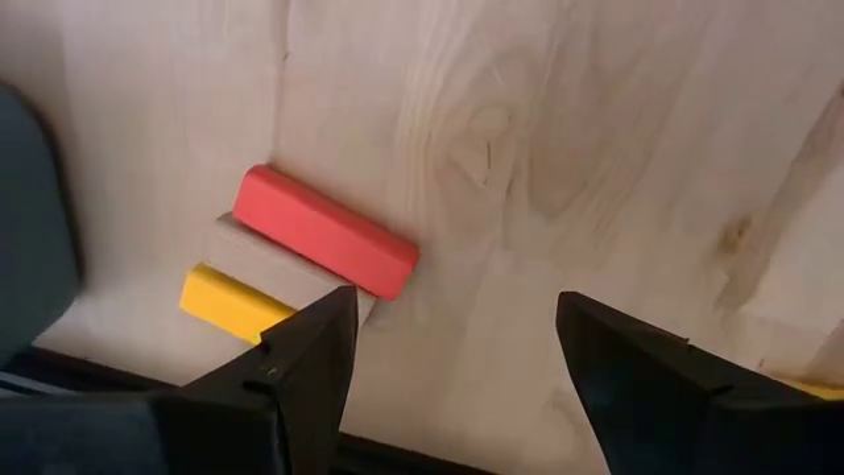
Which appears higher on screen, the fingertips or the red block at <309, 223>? the red block at <309, 223>
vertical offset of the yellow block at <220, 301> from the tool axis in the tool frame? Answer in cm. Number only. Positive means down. 3.7
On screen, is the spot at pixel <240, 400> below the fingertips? yes
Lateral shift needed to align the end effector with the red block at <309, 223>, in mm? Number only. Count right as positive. -58
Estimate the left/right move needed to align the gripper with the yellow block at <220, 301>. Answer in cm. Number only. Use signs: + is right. -10.5
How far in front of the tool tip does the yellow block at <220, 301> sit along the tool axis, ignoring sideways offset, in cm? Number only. 7.8
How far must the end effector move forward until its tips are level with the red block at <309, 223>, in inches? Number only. 2.7
